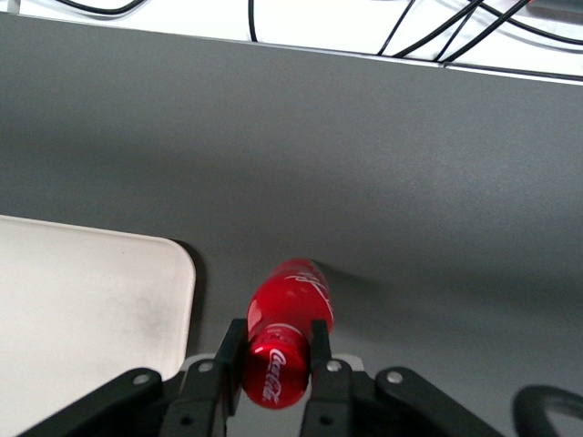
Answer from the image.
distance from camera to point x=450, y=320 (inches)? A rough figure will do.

12 in

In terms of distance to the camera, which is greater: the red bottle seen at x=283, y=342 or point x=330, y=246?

point x=330, y=246

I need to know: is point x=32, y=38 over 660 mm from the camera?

no

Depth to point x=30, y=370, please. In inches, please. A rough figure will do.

13 in

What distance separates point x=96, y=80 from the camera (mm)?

320 mm

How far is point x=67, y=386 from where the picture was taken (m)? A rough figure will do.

0.32 m

